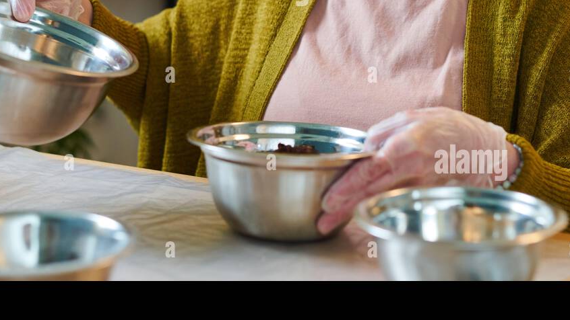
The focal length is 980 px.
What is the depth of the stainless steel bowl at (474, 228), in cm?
87.4
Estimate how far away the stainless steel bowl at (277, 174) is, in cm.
97.5
